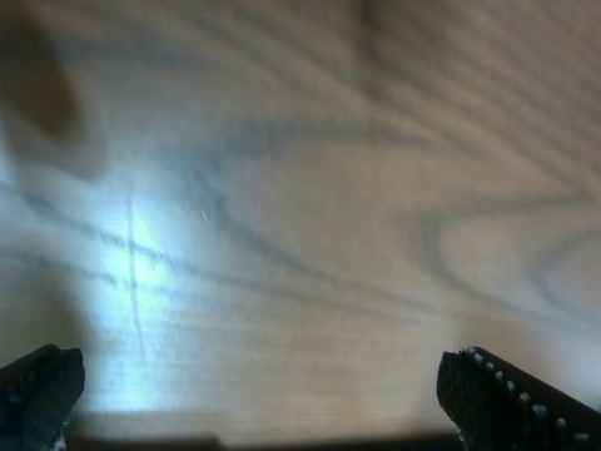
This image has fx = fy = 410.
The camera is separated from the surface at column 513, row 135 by 18.4 cm.
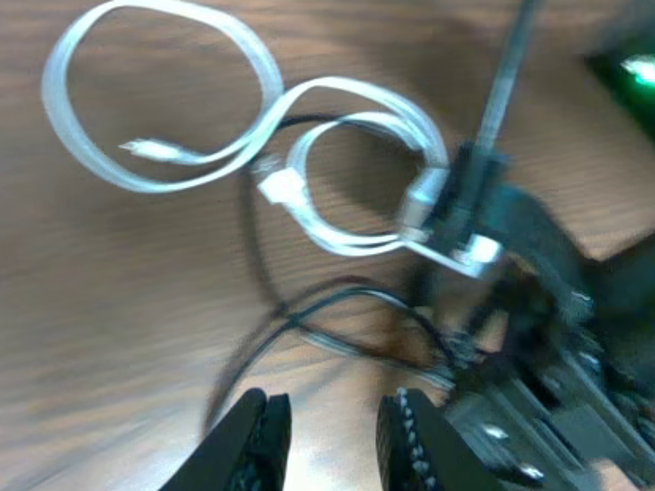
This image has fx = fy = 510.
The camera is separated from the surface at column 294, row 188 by 29.1 cm.
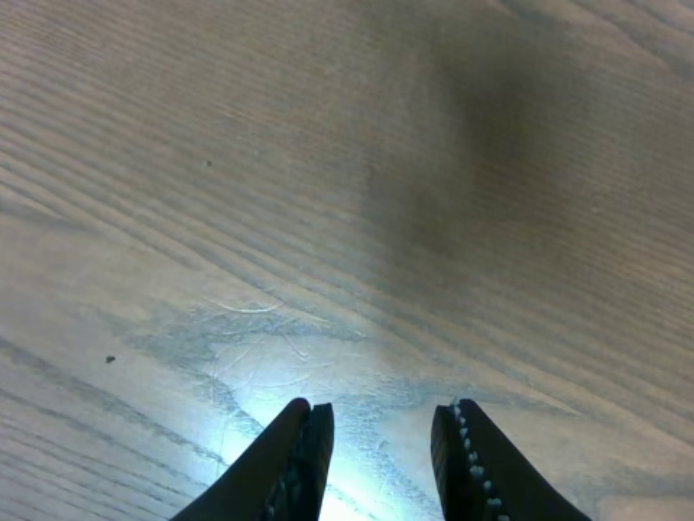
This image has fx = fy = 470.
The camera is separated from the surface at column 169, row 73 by 24.1 cm.
